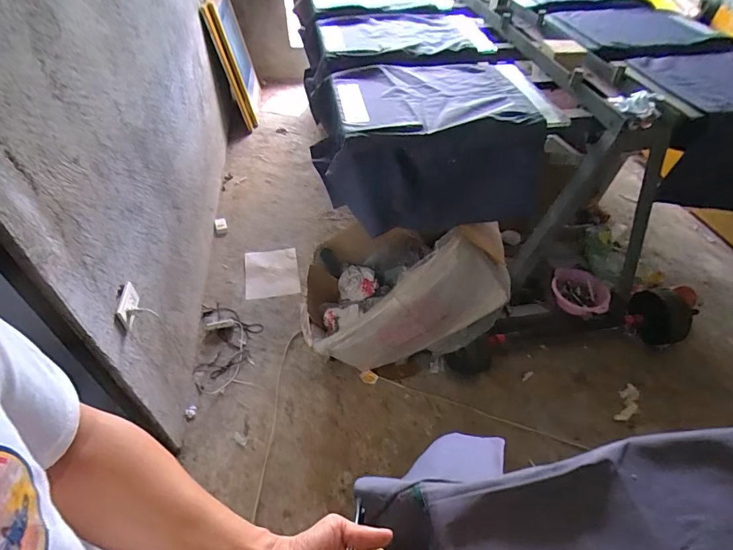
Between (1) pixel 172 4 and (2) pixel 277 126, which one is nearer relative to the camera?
(1) pixel 172 4

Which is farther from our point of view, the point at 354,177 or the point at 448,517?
the point at 354,177

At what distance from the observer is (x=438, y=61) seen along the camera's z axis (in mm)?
1380

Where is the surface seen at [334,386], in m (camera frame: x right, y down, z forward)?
(-0.119, 0.412, 1.576)

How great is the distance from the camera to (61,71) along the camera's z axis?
0.905m

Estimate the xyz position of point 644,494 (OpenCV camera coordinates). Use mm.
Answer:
(322, 253, 493)

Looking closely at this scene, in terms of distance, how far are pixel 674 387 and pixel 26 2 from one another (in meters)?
2.165

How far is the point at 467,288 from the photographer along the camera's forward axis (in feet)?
4.386

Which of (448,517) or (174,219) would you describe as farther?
(174,219)

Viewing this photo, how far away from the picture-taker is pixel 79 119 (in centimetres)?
96.6

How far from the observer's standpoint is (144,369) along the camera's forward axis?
1.171 metres

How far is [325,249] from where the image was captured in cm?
160.1

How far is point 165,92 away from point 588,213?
1.989 metres

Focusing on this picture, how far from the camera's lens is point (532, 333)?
5.885 ft

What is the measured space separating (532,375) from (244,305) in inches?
47.12

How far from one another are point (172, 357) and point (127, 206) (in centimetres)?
50.3

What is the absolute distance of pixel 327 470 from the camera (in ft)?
4.511

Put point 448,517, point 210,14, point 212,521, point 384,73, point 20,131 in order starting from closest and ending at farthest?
1. point 212,521
2. point 448,517
3. point 20,131
4. point 384,73
5. point 210,14

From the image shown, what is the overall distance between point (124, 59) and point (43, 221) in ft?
2.211

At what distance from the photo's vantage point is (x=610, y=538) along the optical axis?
0.466m

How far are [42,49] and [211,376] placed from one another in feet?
3.568

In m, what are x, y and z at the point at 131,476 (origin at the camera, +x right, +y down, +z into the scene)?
(-0.205, 0.177, 0.373)

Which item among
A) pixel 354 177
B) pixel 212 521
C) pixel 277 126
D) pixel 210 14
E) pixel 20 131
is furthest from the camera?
pixel 277 126
